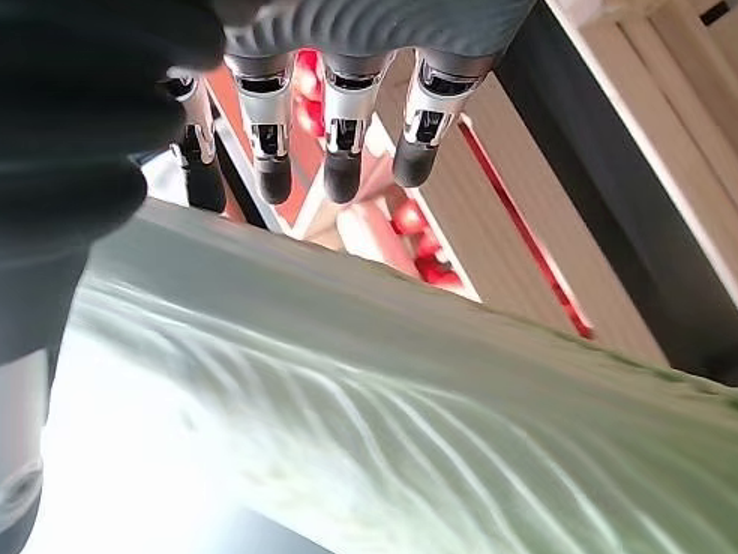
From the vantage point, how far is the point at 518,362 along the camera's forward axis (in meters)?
0.093

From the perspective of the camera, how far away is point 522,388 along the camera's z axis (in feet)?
0.292

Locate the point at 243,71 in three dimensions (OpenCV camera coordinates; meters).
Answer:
(-0.040, -0.065, 0.153)

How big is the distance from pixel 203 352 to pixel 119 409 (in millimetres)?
23

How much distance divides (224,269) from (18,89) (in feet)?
0.178

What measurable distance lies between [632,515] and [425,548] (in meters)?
0.037

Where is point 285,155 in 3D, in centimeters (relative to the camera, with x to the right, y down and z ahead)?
(-3.5, -5.0, 19.7)

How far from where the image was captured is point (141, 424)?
96 mm

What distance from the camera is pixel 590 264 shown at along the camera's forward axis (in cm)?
47.5

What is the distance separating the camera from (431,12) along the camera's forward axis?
87 mm

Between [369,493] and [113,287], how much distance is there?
67 millimetres

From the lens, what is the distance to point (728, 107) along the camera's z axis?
50.0 centimetres

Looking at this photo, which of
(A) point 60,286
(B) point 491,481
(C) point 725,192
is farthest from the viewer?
(C) point 725,192

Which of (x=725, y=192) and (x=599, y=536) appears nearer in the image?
(x=599, y=536)

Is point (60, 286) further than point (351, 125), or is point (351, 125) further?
point (351, 125)

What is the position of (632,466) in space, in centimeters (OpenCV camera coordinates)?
(4.4, 3.2, 8.4)

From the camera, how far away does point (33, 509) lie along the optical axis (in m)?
0.072

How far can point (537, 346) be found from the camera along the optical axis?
99mm

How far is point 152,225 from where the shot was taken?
0.333ft

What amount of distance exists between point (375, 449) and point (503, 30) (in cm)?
8.2

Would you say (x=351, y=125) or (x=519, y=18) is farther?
(x=351, y=125)

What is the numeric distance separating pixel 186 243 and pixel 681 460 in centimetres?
10.2

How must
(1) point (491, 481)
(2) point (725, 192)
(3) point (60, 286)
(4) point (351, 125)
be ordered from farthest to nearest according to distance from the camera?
(2) point (725, 192)
(4) point (351, 125)
(1) point (491, 481)
(3) point (60, 286)
